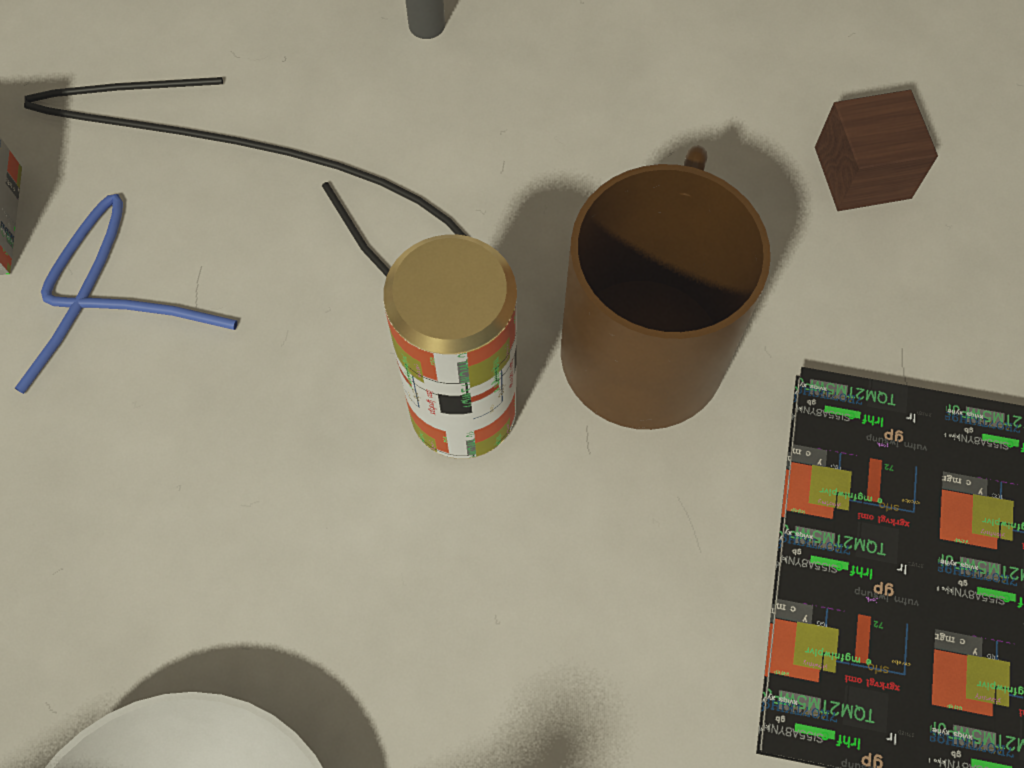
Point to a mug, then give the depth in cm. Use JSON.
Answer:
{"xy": [659, 280], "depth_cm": 58.1}

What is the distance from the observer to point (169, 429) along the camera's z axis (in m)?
0.556

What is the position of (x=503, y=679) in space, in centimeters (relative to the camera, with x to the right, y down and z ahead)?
(-0.4, 13.5, 50.9)

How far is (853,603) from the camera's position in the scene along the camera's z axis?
0.510 metres

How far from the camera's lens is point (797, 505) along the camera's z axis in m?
0.528

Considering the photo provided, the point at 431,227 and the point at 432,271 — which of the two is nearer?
the point at 432,271

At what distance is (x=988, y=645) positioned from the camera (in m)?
0.503

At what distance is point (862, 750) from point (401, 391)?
0.896 feet

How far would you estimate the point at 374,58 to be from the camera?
2.115ft

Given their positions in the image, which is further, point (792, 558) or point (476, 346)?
point (792, 558)

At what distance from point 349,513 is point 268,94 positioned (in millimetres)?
255

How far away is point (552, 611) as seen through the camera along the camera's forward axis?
0.521m

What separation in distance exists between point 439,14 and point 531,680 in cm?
37.4

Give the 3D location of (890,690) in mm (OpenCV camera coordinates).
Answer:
(169, 137, 495)

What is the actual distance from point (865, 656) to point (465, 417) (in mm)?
210

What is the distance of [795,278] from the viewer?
0.589 m

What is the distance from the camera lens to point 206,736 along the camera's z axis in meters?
0.483

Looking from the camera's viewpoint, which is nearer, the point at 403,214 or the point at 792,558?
the point at 792,558
